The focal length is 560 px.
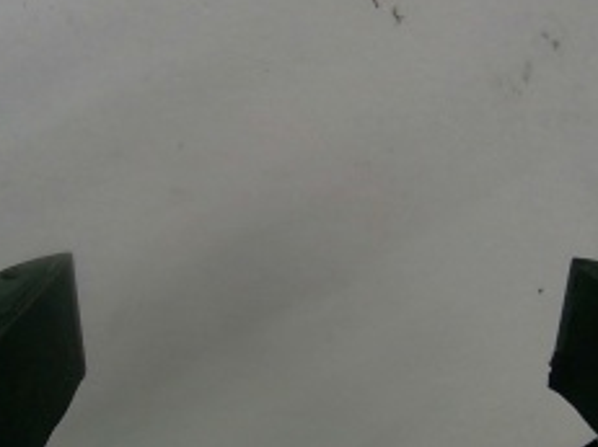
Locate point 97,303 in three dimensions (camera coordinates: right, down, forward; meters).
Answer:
(-0.061, 0.024, 0.165)

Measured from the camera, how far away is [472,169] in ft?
0.603

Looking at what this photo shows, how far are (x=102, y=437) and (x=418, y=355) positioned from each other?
10.2 centimetres

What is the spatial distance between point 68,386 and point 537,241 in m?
0.152

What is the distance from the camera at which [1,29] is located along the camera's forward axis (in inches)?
6.25

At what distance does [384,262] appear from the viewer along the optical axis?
0.588 feet

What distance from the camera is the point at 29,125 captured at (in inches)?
6.32

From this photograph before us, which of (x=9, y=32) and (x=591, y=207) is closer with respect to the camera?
(x=9, y=32)

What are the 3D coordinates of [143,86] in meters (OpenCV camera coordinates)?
(-0.046, -0.041, 0.166)

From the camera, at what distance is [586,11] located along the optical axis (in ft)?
0.621

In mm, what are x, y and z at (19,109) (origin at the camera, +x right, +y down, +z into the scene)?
(-82, -33, 160)

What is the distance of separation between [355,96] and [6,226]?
0.368 feet

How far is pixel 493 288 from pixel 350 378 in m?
0.055

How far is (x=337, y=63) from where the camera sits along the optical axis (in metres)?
0.176

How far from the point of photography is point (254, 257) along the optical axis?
17.2 centimetres

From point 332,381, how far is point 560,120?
11.2 cm

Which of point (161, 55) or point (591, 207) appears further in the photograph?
point (591, 207)

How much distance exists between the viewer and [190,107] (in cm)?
16.8

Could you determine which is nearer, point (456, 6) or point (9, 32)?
point (9, 32)

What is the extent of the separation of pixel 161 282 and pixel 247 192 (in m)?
0.038

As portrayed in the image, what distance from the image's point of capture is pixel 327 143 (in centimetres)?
17.6
